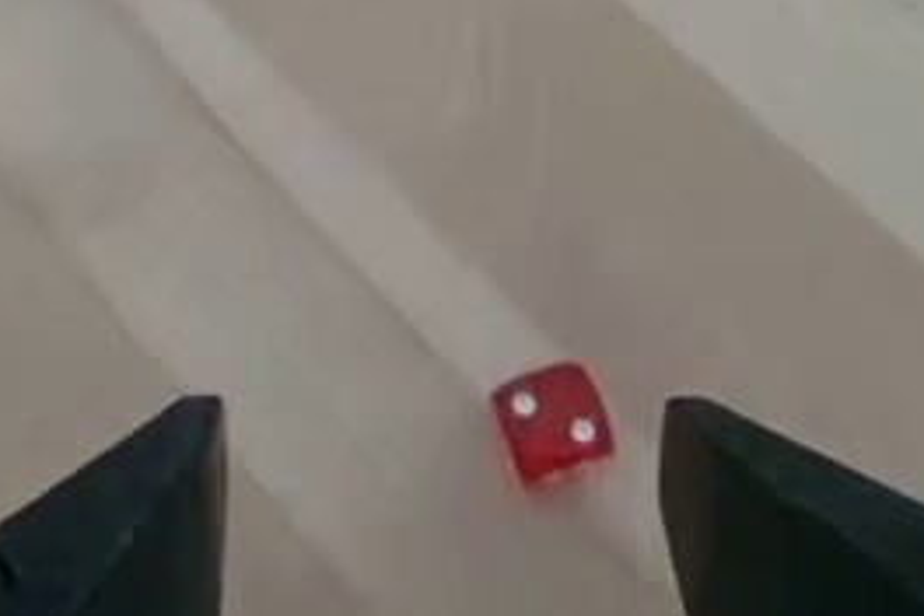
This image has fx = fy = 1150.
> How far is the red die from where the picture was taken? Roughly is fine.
Around 0.16 meters
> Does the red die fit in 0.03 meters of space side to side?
Yes
